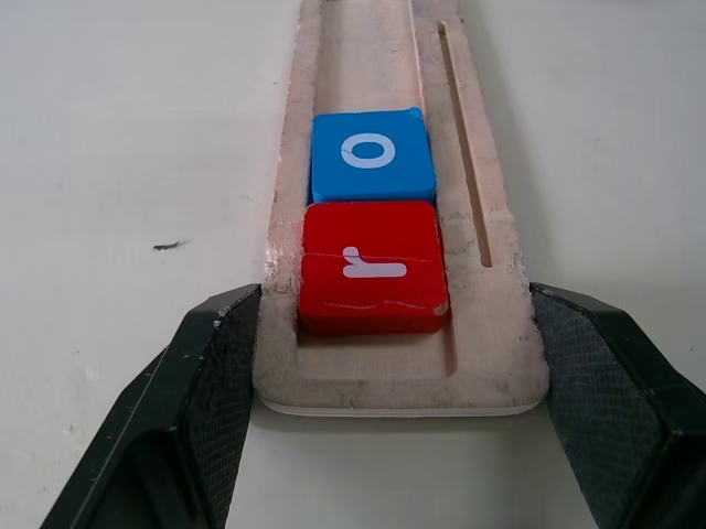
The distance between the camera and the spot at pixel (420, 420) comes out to 3.6 in.
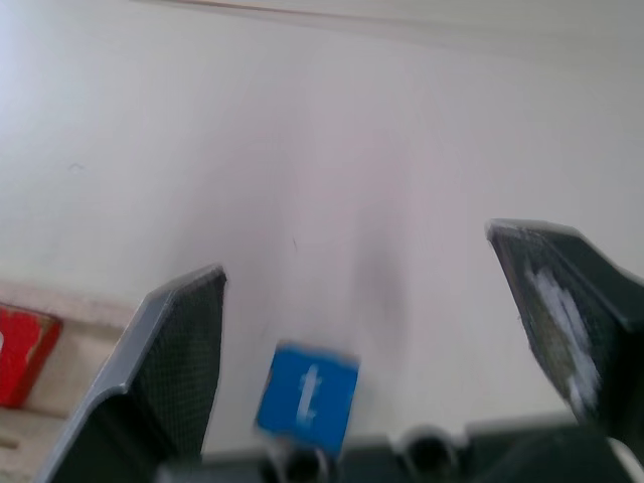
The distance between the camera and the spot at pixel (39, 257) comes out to 5.8 in.
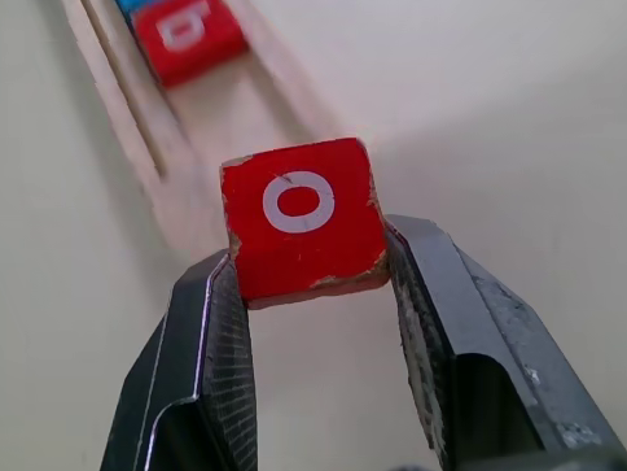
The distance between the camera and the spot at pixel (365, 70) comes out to 6.6 in.
